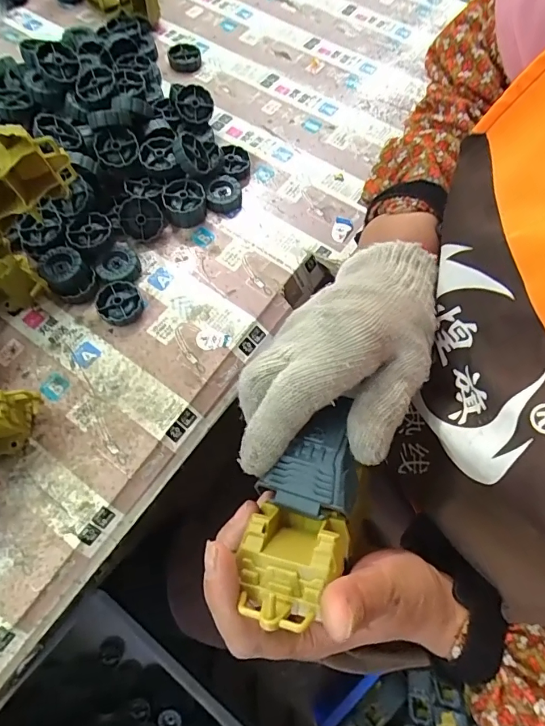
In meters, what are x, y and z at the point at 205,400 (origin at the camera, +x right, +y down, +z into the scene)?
(-0.057, 0.032, 0.368)

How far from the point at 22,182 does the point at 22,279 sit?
7.6 centimetres

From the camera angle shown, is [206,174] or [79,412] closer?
[79,412]

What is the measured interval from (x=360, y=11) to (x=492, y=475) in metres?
0.623

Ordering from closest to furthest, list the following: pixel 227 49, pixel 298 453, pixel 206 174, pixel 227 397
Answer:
pixel 298 453, pixel 227 397, pixel 206 174, pixel 227 49

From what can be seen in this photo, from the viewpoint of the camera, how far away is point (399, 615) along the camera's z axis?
0.756ft

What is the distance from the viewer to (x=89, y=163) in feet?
1.287

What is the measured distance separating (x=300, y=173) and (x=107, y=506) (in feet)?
1.196

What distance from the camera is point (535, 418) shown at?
0.696 feet

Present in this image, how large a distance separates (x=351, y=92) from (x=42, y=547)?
55.3 cm

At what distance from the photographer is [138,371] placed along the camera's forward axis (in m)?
0.369

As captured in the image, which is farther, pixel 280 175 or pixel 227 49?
pixel 227 49

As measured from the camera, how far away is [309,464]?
0.242 metres

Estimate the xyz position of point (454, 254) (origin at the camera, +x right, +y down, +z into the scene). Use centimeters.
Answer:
(11.1, -6.6, 26.7)

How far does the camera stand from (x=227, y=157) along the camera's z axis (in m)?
0.439

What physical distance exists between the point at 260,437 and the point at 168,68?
45.6 cm

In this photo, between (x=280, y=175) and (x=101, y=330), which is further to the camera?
(x=280, y=175)

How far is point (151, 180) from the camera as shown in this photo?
1.345 feet

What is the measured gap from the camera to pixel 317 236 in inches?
16.83

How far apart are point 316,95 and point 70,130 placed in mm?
276

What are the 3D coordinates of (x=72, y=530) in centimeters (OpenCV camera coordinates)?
(-14.7, 12.3, 32.0)

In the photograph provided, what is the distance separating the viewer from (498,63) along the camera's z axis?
31.0 centimetres

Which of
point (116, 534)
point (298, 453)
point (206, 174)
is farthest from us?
point (206, 174)
